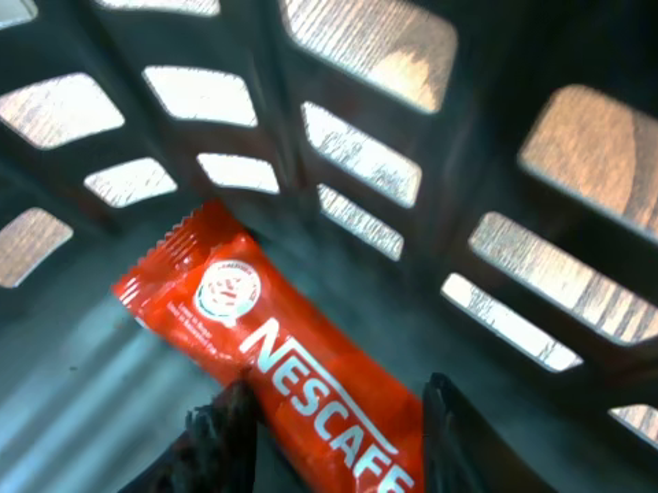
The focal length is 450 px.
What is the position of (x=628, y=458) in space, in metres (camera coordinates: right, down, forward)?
(0.062, 0.044, 0.089)

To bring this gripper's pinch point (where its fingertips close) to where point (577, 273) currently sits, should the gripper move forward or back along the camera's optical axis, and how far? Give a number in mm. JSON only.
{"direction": "forward", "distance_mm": 39}

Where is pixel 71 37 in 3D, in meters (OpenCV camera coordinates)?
(-0.043, -0.035, 0.076)

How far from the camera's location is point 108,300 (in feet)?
0.375

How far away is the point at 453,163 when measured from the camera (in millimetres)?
63

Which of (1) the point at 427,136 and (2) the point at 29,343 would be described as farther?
(2) the point at 29,343

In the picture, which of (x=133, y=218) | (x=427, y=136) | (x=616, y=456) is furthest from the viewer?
(x=133, y=218)

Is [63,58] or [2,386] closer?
[63,58]

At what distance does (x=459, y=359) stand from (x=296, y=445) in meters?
0.040

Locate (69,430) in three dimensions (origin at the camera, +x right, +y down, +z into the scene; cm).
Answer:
(-6.1, 4.3, 10.5)

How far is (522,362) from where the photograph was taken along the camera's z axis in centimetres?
9.1

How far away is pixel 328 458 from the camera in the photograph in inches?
3.46

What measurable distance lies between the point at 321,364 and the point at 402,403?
0.019 metres

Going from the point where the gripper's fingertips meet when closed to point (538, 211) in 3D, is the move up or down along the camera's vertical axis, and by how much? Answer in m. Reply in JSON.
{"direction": "up", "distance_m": 0.039}

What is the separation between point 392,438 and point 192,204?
7.1 centimetres

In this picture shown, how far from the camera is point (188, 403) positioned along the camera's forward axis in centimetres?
10.6

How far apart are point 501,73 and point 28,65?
7.5 cm

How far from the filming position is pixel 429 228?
79 mm

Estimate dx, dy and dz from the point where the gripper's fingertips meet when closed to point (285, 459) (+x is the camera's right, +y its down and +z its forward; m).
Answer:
(-0.012, 0.012, 0.001)

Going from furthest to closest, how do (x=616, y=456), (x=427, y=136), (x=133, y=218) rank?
(x=133, y=218), (x=616, y=456), (x=427, y=136)

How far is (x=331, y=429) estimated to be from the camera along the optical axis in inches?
3.54

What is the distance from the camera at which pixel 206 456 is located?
0.226ft

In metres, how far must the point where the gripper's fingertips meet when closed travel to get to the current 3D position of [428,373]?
0.021

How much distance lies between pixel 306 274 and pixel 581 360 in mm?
61

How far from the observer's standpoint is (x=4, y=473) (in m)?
0.104

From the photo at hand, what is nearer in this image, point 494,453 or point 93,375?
point 494,453
